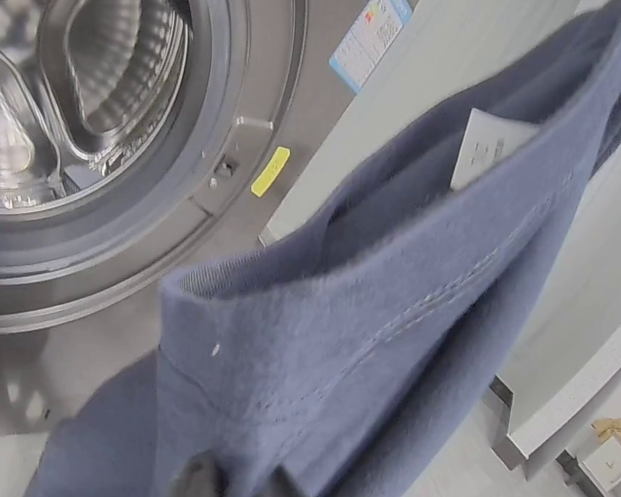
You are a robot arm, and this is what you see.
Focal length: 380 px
Is the surface at (482,433) nearer to the camera than the surface at (50,305), or the other way round? Answer: The surface at (50,305).
Estimate the distance from the camera to the surface at (145,261). Answer: 0.355 m.
Could you tell me how far apart the surface at (389,95) and the surface at (50,305) really are? Answer: 1.347 m.
Is the surface at (389,95) nearer than 3.3 m to the camera or not? Reply YES or NO. Answer: YES.
Depth to the surface at (127,303), please. Answer: 0.366 m.
Now determine: the surface at (17,412) or the surface at (454,6), which is farther from the camera? Answer: The surface at (454,6).
Estimate, in the real 3D scene, the distance from the surface at (454,6) to the surface at (127,303). Answer: 1.524 m.
